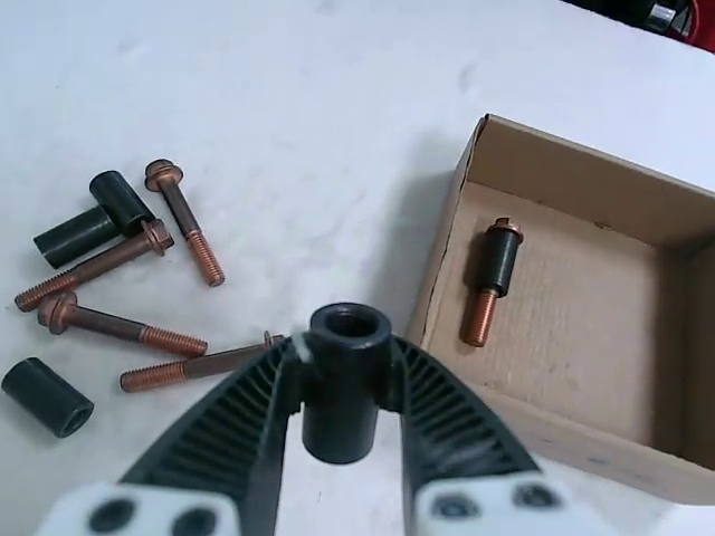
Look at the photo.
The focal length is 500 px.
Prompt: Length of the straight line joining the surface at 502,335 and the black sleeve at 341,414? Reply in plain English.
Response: I get 158 millimeters.

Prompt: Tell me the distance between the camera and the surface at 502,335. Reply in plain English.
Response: That's 261 millimeters.

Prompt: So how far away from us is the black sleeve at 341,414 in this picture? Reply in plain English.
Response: 123 millimeters from the camera.

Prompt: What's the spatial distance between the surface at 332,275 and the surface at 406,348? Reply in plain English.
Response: Best guess: 147 millimeters.

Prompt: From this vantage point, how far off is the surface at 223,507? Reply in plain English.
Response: 73 millimeters, roughly.

